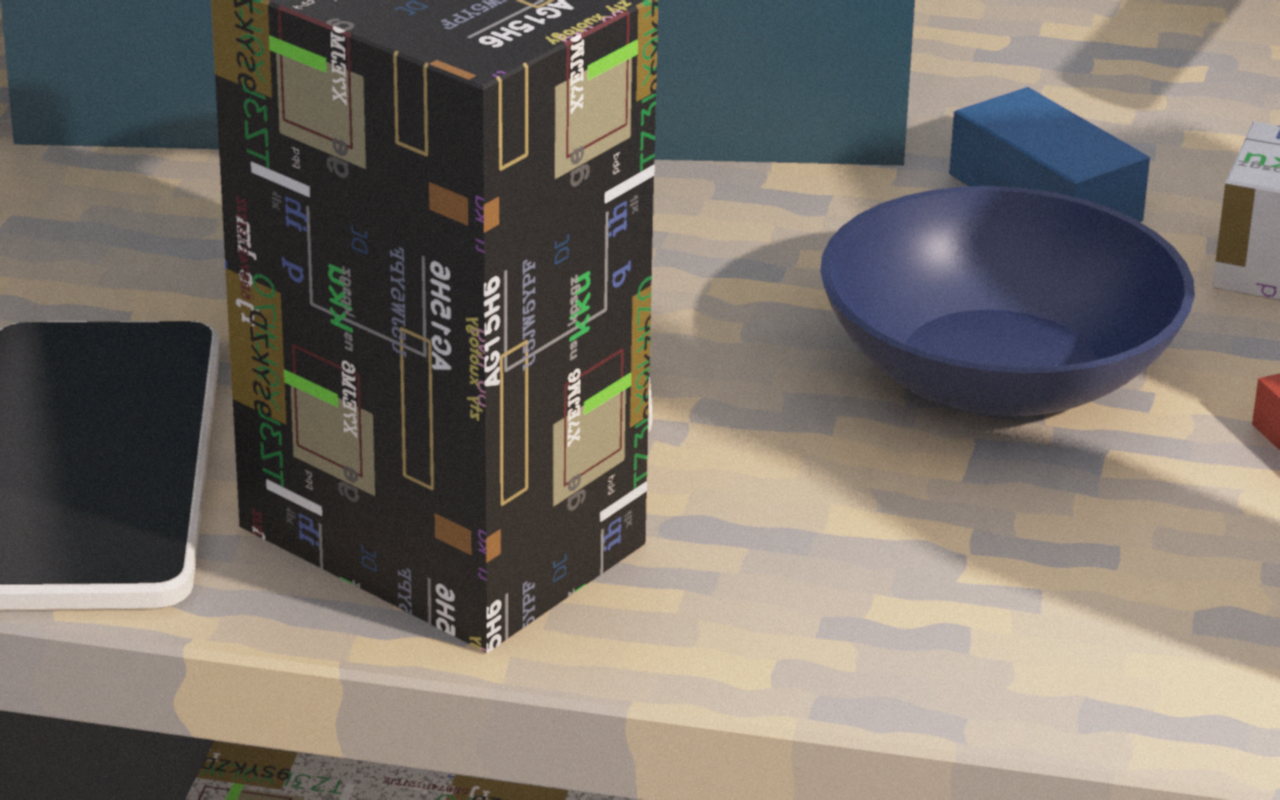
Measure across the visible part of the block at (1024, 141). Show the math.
True size: about 6.8 cm
Edge pixels: (953, 127), (1148, 167)
Size in the image = sqrt((1148 - 953)^2 + (167 - 127)^2) = 199 px
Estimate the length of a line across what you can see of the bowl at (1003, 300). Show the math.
True size: about 10.7 cm
Edge pixels: (825, 289), (1188, 313)
Size in the image = sqrt((1188 - 825)^2 + (313 - 289)^2) = 364 px
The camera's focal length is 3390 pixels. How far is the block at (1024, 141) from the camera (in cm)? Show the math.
Distance = focal length * true size / size in the image = 3390 * 6.8 / 199 = 115.8 cm
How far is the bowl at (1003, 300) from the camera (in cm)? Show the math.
Distance = focal length * true size / size in the image = 3390 * 10.7 / 364 = 99.7 cm
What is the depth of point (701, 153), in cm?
114.0
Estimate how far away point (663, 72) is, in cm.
112.4
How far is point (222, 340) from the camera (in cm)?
103.7
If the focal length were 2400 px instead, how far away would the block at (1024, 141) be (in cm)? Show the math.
Distance = focal length * true size / size in the image = 2400 * 6.8 / 199 = 82.0 cm
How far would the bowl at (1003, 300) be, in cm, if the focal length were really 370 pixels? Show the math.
Distance = focal length * true size / size in the image = 370 * 10.7 / 364 = 10.9 cm
